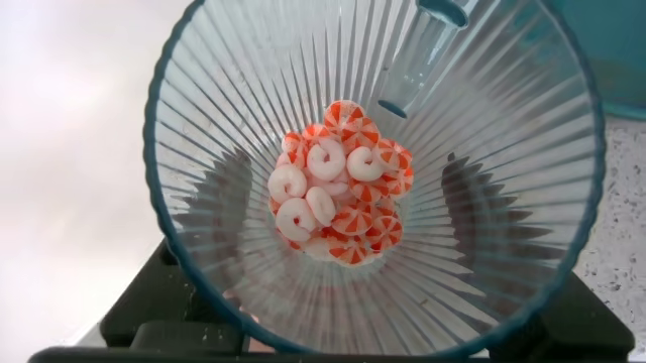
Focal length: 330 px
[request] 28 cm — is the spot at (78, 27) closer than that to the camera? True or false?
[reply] False.
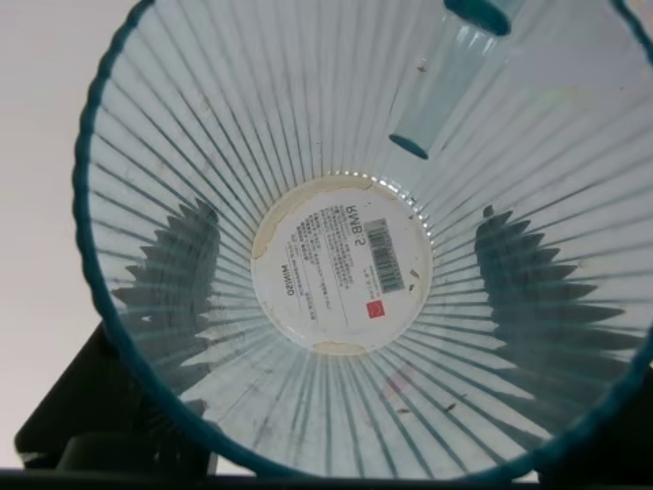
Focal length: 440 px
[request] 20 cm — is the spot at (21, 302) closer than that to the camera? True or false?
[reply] False.
